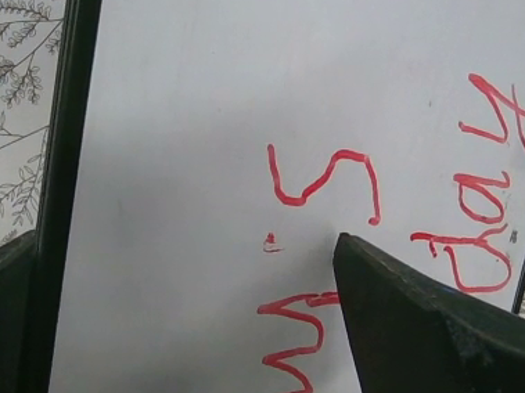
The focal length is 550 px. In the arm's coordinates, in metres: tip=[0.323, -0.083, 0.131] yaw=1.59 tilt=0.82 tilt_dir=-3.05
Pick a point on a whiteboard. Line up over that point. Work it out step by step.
Whiteboard: pixel (341, 29)
Where the gripper would land: (194, 246)
Offset right in the picture ≈ 0.039 m
Offset up in the picture ≈ 0.059 m
Picture right, in the arm's axes = (cos(yaw), sin(yaw)) = (cos(1.59), sin(1.59)) = (-0.019, 1.000)
Picture up, in the arm's axes = (-sin(yaw), cos(yaw)) = (-1.000, -0.019)
Move = offset right × picture right + offset up × picture up = 0.039 × (-0.019, 1.000) + 0.059 × (-1.000, -0.019) = (-0.060, 0.038) m
Target = tip + move = (0.323, -0.083) + (-0.060, 0.038) = (0.263, -0.045) m
Distance to move = √((-0.060)² + 0.038²) = 0.071 m
Lined up to begin with (within 0.02 m)? 0.071 ≥ 0.02, so no
